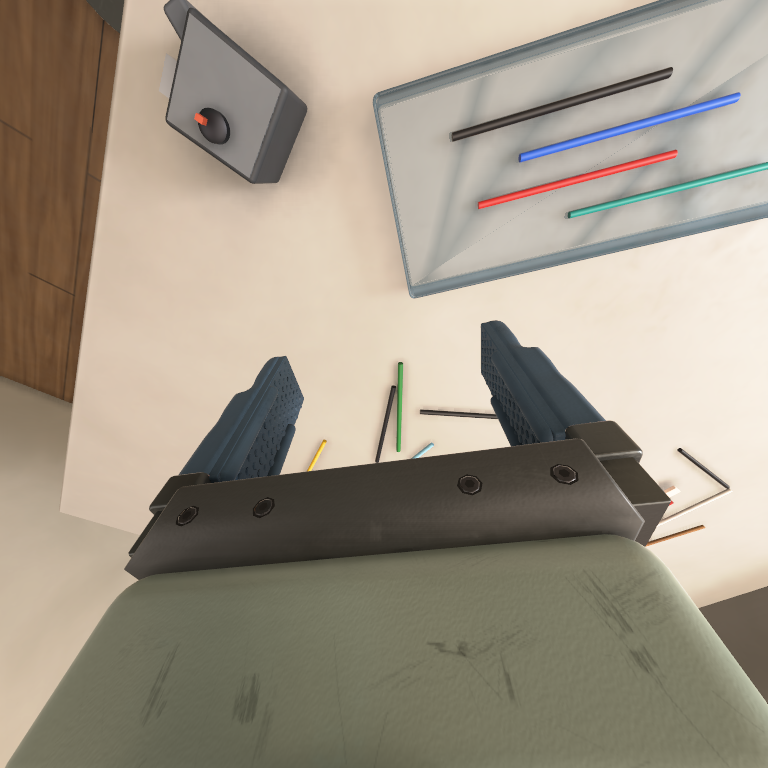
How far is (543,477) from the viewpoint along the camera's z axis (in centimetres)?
5.8

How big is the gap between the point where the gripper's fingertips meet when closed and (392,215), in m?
0.23

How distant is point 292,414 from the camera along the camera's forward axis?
147 millimetres

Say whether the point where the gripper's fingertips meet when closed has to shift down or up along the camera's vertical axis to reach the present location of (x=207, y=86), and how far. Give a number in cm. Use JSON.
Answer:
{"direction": "up", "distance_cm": 19.7}

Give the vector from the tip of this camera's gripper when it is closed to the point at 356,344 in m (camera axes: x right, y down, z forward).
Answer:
(-0.037, -0.042, 0.247)

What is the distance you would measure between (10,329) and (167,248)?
1.48 m

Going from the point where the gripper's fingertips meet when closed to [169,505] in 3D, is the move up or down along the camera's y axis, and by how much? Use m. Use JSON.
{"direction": "down", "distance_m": 0.038}

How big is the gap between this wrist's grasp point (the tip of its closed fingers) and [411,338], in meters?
0.25

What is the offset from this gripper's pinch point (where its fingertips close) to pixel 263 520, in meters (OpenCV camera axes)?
(-0.025, 0.038, -0.092)

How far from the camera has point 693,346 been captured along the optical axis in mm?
400

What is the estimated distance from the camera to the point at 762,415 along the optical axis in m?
0.47

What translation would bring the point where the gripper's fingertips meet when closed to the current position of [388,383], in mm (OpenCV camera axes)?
(6, 10, 282)

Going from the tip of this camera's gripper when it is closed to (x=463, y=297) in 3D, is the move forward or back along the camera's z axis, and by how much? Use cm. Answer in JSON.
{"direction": "forward", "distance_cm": 21.1}

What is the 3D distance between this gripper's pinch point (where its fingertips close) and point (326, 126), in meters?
0.26

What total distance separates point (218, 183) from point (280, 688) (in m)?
0.39

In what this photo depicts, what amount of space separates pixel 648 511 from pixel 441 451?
46.3 cm

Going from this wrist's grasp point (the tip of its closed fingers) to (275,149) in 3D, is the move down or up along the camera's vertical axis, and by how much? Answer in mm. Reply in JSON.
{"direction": "up", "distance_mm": 182}

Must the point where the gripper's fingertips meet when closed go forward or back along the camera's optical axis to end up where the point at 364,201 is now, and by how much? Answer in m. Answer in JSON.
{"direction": "forward", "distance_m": 0.156}

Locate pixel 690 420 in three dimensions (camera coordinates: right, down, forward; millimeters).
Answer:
(481, 57, 472)

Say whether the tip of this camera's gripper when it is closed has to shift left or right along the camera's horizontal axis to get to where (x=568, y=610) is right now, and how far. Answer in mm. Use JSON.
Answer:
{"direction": "right", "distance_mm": 24}
